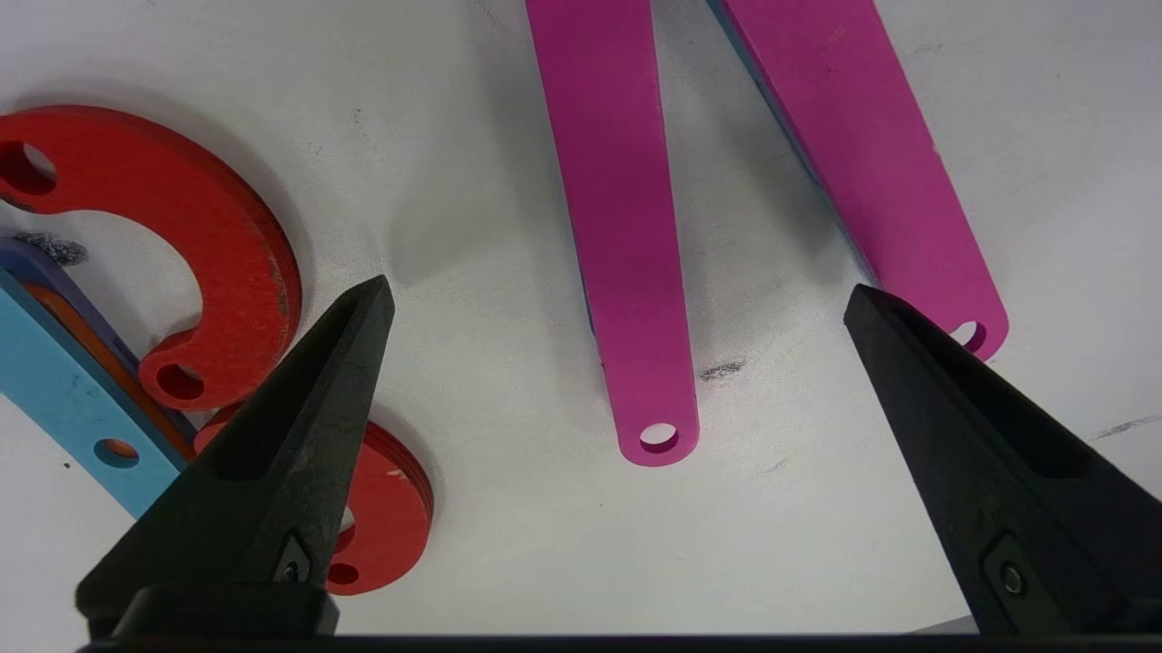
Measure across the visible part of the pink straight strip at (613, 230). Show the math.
Physical size ≈ 2.0 cm
Opposite edges: (574, 235), (675, 223)
Size in pixels = √((675 − 574)² + (235 − 223)²) = 102 px
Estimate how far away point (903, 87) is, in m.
0.104
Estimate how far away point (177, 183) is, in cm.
10.9
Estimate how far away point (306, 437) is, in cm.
8.0
